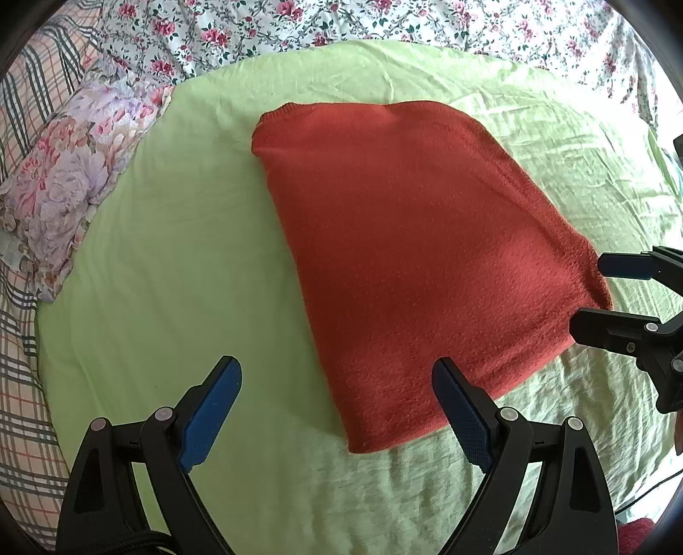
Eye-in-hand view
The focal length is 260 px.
[request] How far does point (427, 471) lie from the point of view of this shot, in inches? Reply in plain English.
[reply] From the lens, point (427, 471) is about 5.5in away.
[request] Find the depth of point (239, 204). [inches] Reply in plain English.
[reply] Point (239, 204) sits 9.5in from the camera.
[request] Say whether point (373, 115) sits closer to the lens than point (466, 273) does. True or false?
[reply] false
[request] How far does point (338, 278) lie from the point of view of this shot, in inches? Reply in plain English.
[reply] Along the camera's viewing axis, point (338, 278) is 6.2in out.
